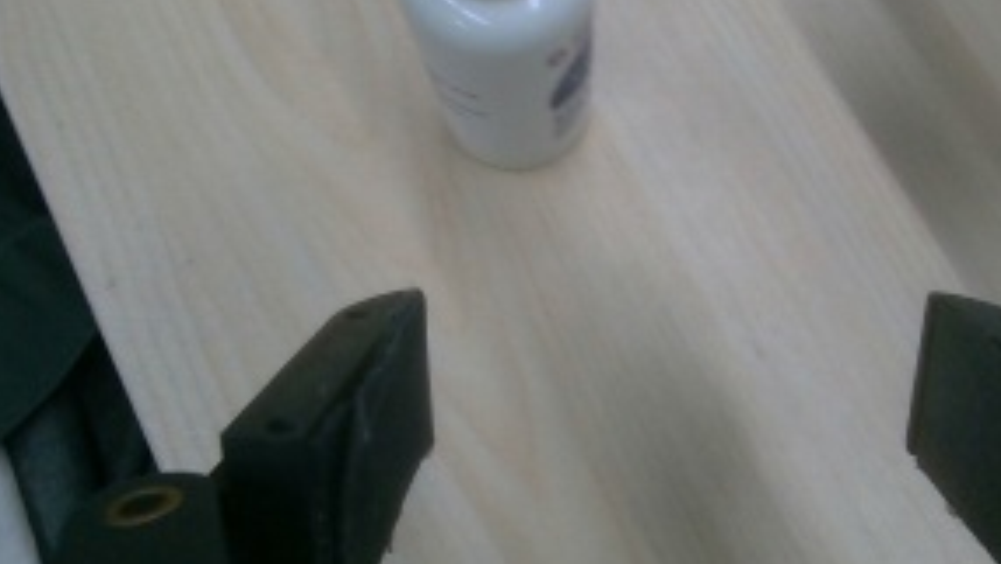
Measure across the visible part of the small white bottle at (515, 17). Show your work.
Actual span ≈ 2.9 cm
Edges: (407, 17), (589, 17)
Apparent span = 589 − 407 = 182 px
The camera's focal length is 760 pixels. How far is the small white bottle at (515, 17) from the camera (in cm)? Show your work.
Depth = focal length × actual span ÷ apparent span = 760 × 2.9 ÷ 182 = 12.1 cm
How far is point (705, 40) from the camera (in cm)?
16.6
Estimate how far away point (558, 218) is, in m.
0.157
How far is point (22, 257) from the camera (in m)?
0.213
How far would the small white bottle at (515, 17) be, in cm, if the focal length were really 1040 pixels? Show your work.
Depth = focal length × actual span ÷ apparent span = 1040 × 2.9 ÷ 182 = 16.6 cm
